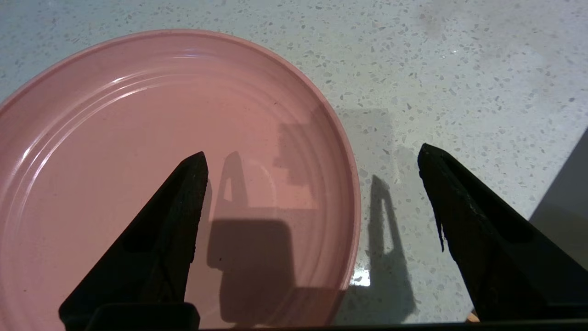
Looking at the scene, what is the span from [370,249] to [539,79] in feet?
0.487

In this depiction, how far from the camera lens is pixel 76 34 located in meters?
0.207

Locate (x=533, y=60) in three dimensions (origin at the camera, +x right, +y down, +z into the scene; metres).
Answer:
(0.148, -0.068, 0.184)

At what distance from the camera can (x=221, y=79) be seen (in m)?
0.179

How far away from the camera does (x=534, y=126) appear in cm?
16.9

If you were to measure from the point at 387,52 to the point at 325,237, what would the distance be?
12.6 centimetres

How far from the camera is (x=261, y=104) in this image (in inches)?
6.90

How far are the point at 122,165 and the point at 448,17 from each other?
226 millimetres

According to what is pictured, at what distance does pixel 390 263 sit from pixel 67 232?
0.554ft

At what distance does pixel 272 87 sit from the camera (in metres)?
0.173

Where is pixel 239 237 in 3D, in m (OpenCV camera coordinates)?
(-0.028, 0.035, 0.155)

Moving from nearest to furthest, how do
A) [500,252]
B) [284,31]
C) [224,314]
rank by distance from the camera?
[500,252] → [224,314] → [284,31]

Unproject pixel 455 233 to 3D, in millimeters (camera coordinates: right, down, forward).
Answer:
(51, 20, 94)

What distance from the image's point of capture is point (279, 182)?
0.533 ft

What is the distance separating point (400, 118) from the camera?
0.174 meters

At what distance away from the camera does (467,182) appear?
9.3 cm

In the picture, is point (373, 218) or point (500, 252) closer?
point (500, 252)

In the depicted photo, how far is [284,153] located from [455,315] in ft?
0.378

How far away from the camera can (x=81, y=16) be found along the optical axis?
0.697ft

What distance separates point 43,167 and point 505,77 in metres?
0.276

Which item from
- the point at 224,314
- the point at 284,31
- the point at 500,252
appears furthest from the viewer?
the point at 284,31

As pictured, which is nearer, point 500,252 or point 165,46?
point 500,252
